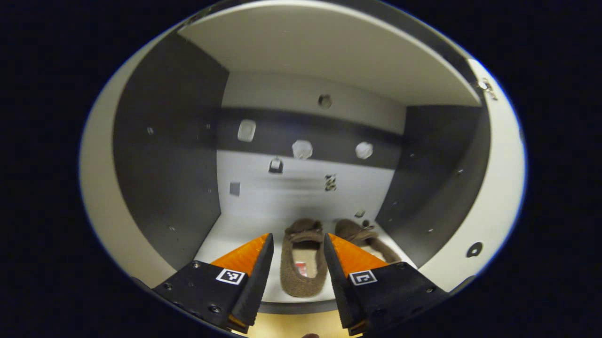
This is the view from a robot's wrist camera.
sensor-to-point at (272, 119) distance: 12 inches
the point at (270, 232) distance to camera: 14 inches
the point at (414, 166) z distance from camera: 12 inches
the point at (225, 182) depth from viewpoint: 13 inches
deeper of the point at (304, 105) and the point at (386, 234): the point at (386, 234)
